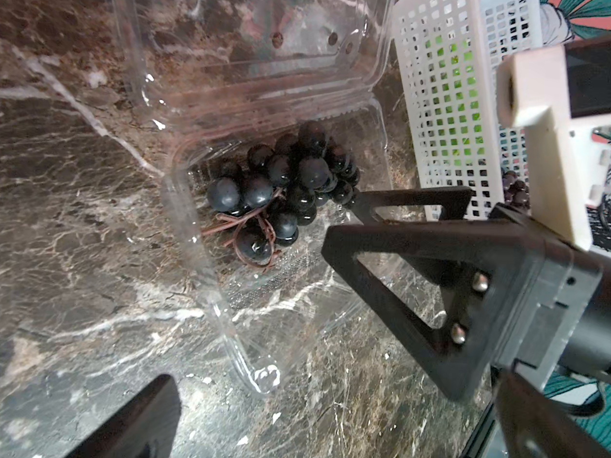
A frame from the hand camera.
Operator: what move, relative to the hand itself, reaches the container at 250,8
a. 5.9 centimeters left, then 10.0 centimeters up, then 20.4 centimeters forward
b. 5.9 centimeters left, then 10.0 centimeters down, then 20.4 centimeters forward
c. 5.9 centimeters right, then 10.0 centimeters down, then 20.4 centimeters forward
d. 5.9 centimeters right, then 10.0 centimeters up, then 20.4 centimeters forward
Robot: a. 5.9 centimeters left, then 10.0 centimeters up, then 20.4 centimeters forward
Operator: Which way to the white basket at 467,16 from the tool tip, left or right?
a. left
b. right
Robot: b. right
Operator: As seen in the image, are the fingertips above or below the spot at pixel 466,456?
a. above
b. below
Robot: a. above
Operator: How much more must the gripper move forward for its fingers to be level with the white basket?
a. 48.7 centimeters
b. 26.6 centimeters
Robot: b. 26.6 centimeters
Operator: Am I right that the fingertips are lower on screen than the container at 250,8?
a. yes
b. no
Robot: a. yes
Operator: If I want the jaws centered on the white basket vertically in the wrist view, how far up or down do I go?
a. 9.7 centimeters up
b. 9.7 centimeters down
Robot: a. 9.7 centimeters up
